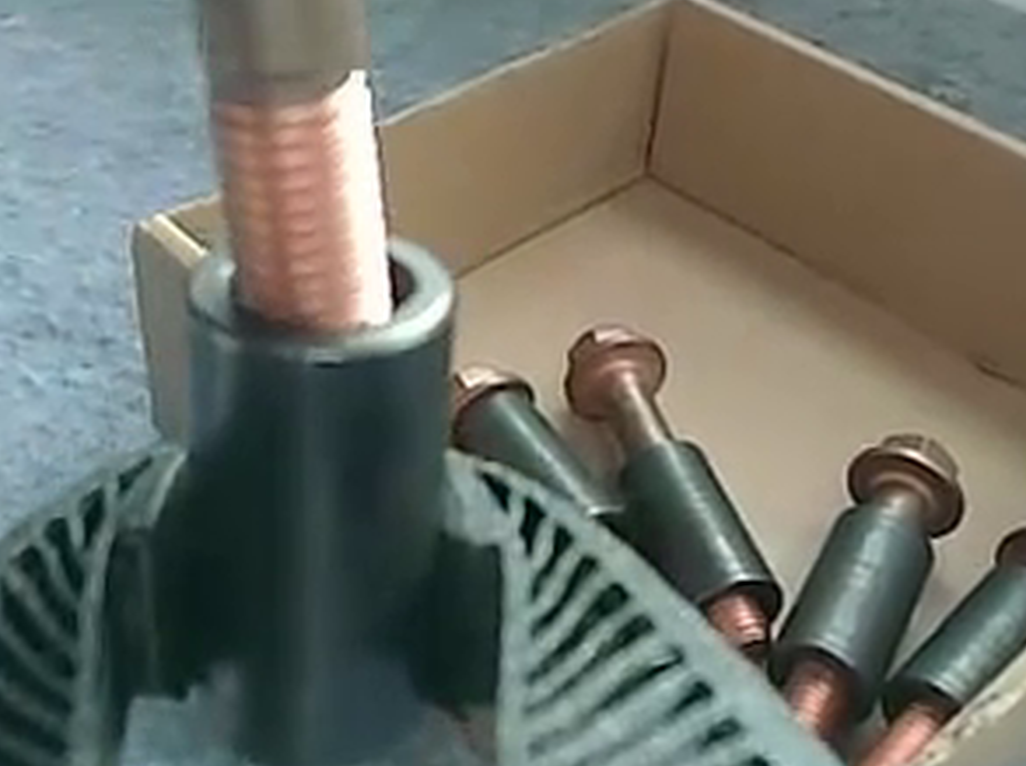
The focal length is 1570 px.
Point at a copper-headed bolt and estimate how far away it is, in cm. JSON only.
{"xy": [688, 529], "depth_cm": 27.1}
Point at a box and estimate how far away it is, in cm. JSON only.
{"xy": [856, 267], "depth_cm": 35.0}
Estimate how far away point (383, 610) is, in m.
0.11
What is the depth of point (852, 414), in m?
0.32
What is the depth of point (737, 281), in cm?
35.6
